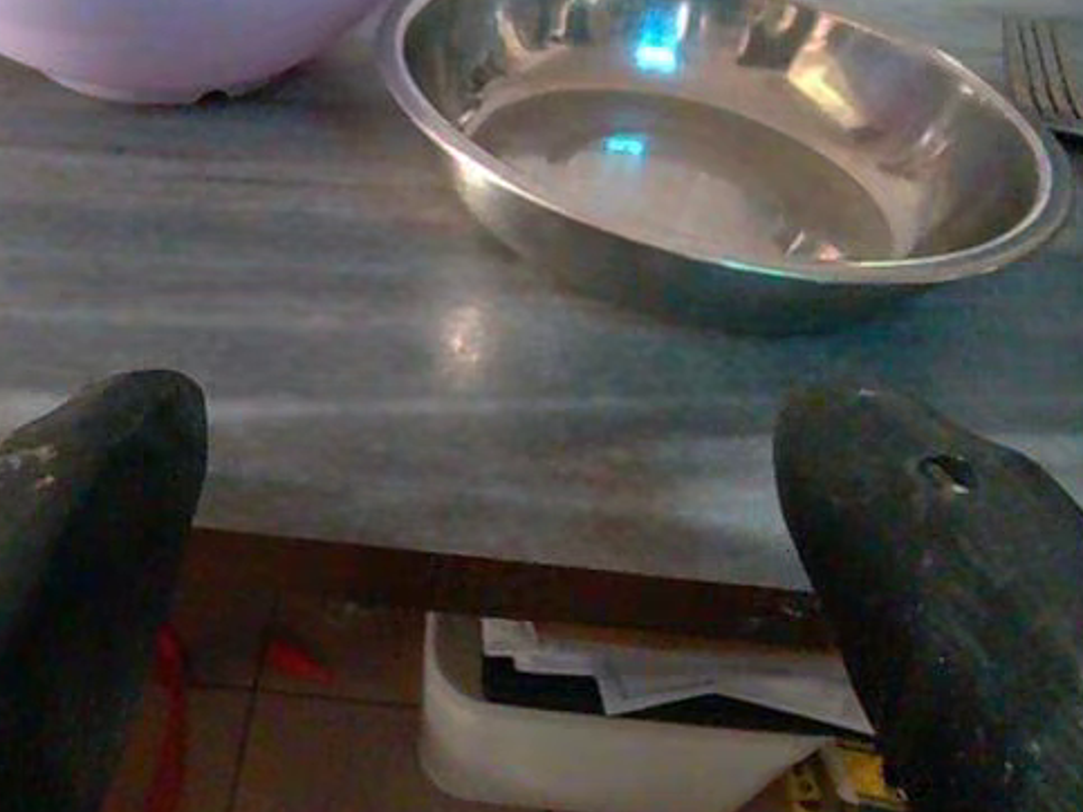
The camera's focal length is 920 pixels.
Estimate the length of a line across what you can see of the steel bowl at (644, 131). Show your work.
Physical size ~ 12.8 cm
Edge pixels: (381, 66), (1051, 234)
Size in pixels = sqrt((1051 - 381)**2 + (234 - 66)**2) = 691 px
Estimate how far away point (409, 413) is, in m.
0.16
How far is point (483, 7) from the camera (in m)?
0.24
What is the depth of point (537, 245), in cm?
17.8
